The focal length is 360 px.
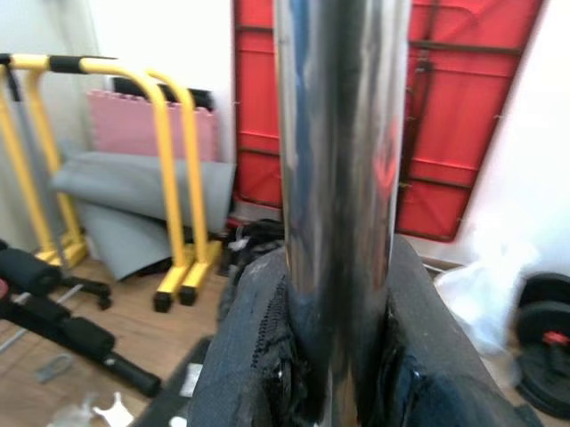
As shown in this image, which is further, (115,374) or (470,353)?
(115,374)

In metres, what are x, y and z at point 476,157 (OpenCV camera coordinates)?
(0.592, -0.160, 1.121)

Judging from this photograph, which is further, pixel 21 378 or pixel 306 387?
pixel 21 378

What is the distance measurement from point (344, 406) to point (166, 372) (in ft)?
3.519

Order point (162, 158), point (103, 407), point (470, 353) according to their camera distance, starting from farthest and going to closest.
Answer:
point (162, 158) → point (103, 407) → point (470, 353)

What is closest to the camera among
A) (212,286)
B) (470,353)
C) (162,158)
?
(470,353)

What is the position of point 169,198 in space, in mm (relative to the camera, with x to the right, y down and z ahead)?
(-374, -34, 1159)

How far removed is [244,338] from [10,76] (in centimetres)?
117.8

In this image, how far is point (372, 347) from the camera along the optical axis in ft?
0.207

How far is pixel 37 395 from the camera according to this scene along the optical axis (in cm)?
92.9

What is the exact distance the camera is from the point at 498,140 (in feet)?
3.735

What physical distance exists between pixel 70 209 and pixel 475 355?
4.826ft

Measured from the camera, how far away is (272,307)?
0.067m

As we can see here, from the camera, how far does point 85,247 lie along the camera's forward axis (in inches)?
54.61

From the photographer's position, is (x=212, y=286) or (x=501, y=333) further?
(x=212, y=286)

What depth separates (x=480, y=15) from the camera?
961 mm

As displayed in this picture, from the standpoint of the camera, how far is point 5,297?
23.81 inches

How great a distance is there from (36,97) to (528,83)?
4.883 ft

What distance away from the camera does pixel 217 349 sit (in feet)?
0.209

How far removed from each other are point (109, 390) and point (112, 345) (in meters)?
0.203

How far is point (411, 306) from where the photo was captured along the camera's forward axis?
0.067 meters

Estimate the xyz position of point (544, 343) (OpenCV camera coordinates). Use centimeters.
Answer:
(75.0, 39.1, 105.0)

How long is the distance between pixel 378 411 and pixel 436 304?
0.022 m
